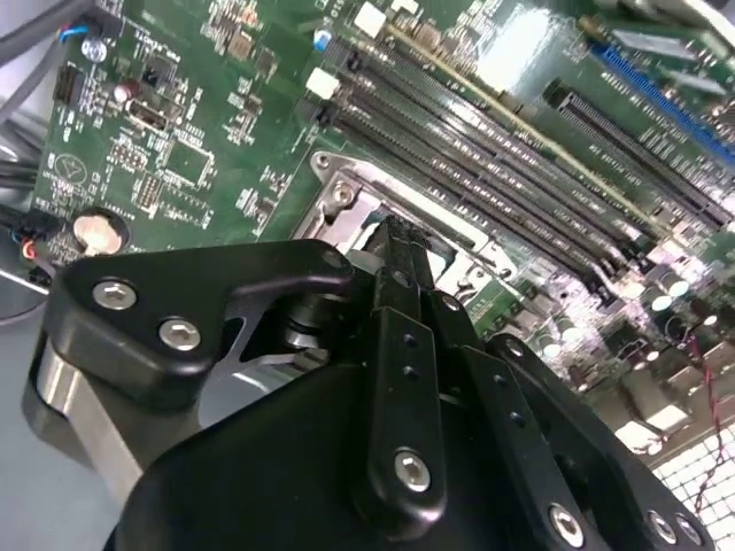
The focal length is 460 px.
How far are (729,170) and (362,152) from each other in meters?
0.143

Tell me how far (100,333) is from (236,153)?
4.99 inches

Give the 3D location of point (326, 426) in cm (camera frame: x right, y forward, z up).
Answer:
(-0.6, 7.2, -2.4)

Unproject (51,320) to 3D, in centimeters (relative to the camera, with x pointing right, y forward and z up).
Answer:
(-4.7, 6.7, -0.7)

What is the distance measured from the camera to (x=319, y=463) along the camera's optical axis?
65mm

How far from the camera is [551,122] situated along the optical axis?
0.549ft

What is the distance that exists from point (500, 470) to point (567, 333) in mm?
158

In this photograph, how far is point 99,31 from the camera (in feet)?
0.504

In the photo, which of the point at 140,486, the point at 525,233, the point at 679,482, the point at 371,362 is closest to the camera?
the point at 140,486

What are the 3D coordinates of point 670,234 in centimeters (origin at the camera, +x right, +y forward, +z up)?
(12.8, 18.9, 1.6)

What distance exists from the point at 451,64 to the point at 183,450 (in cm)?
14.7

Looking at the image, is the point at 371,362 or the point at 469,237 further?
the point at 469,237

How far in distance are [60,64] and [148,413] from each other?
15.4 cm

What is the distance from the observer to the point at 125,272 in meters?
0.075

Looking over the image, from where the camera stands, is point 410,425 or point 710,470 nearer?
point 410,425

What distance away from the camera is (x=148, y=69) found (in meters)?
0.154

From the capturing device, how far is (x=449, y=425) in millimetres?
85

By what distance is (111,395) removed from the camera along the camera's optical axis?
67 millimetres

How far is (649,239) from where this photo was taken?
0.186m

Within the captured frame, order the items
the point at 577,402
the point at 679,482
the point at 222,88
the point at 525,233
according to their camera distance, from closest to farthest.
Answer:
the point at 577,402, the point at 222,88, the point at 525,233, the point at 679,482

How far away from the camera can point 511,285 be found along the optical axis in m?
0.208
